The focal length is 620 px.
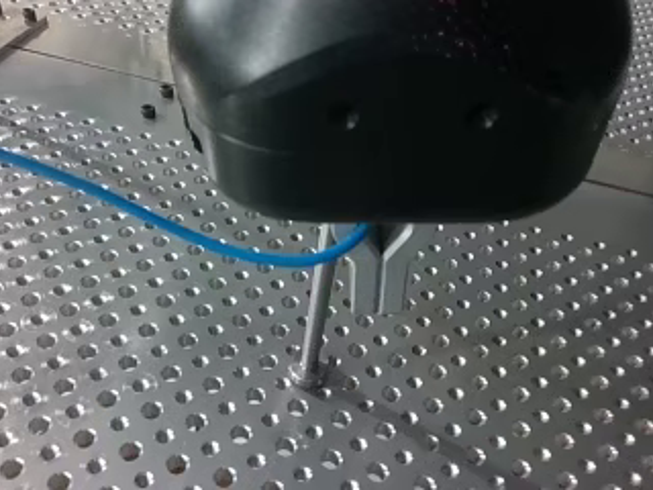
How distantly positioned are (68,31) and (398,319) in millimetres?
371

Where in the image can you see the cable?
(94, 192)

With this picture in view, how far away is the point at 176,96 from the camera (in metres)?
0.453

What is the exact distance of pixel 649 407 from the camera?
29.9 cm

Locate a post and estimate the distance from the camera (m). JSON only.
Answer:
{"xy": [315, 315], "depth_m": 0.259}

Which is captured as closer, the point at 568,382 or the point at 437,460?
the point at 437,460

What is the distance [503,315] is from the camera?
0.336 m

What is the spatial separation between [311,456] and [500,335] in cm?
12.3

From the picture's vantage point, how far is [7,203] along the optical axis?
35.1 cm

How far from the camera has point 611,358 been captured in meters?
0.320

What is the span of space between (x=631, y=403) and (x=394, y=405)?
4.62 inches

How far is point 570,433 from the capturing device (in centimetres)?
28.3

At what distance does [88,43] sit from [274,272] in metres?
0.282

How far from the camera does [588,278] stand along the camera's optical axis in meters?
0.363

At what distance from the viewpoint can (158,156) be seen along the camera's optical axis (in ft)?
1.311

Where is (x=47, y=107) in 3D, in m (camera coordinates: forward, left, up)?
(0.425, 0.189, 0.093)

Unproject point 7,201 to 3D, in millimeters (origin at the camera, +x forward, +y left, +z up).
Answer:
(353, 180, 25)

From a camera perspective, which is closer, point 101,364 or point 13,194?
point 101,364

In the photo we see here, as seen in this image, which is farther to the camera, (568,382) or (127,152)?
(127,152)
